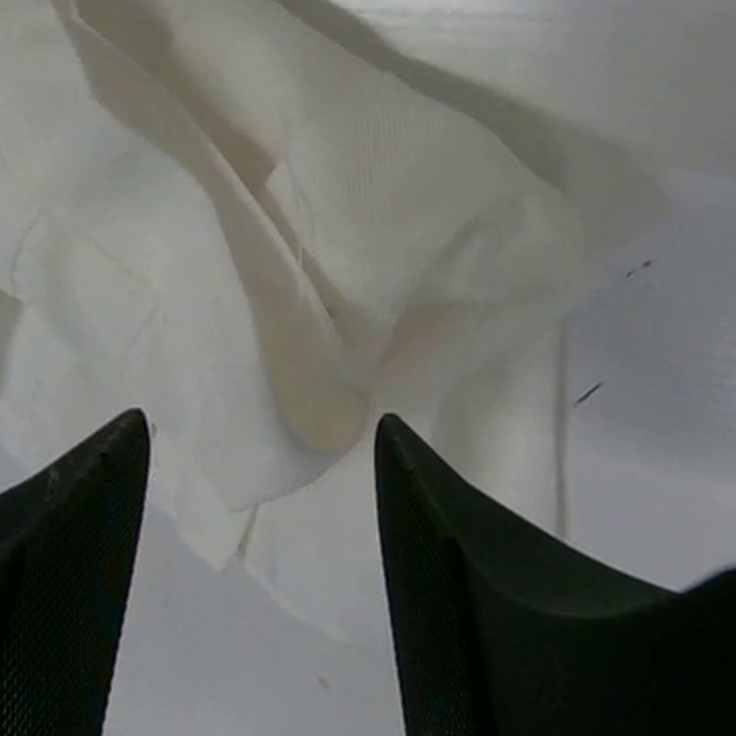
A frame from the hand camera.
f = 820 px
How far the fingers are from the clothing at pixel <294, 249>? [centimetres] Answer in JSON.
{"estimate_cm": 4.7}
